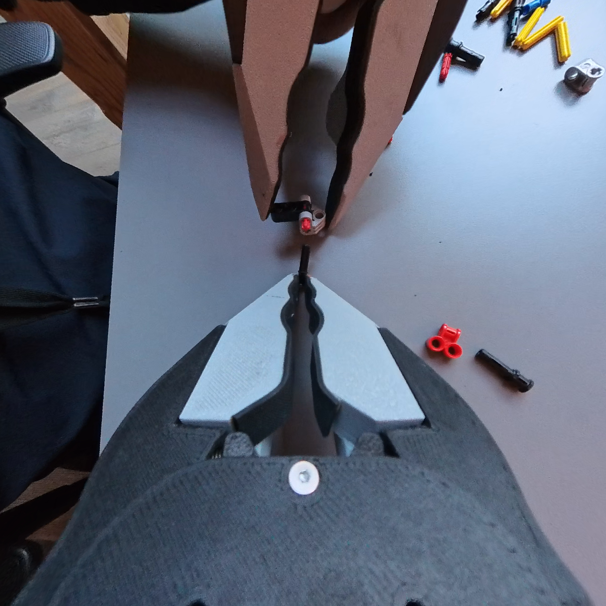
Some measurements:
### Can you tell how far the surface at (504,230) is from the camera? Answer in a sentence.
I'd say 13.6cm.

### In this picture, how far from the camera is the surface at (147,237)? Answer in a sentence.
Its depth is about 18.9cm.

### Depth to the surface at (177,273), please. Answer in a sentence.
It's 17.8cm away.

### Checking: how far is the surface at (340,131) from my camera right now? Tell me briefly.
Somewhere near 14.5cm.

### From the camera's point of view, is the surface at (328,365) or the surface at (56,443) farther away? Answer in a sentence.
The surface at (56,443) is the farther one.

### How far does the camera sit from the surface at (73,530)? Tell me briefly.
4.5cm, roughly.

